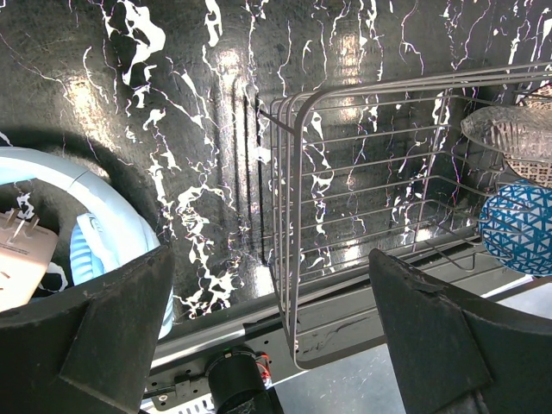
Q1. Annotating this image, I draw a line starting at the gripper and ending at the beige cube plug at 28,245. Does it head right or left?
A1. left

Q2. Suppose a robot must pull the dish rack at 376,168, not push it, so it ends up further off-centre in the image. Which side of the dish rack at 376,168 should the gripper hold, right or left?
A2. right

